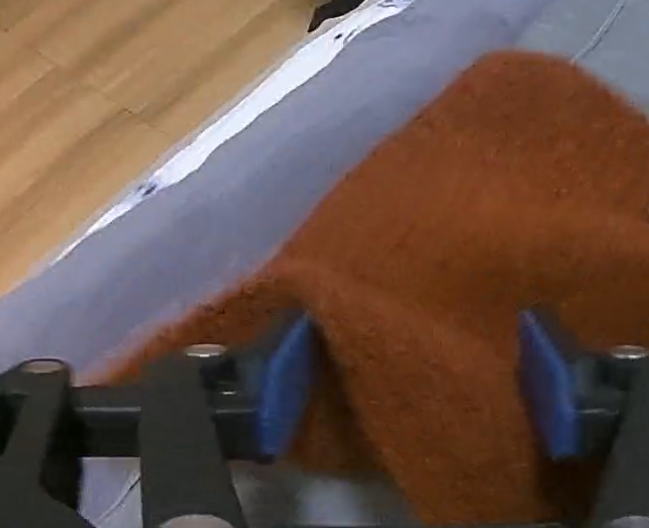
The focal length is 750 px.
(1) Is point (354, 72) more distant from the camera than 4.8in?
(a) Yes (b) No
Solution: (a) Yes
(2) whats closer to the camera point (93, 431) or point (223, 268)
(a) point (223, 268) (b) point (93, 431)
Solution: (b) point (93, 431)
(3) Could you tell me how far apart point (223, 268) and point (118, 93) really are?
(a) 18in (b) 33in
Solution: (b) 33in
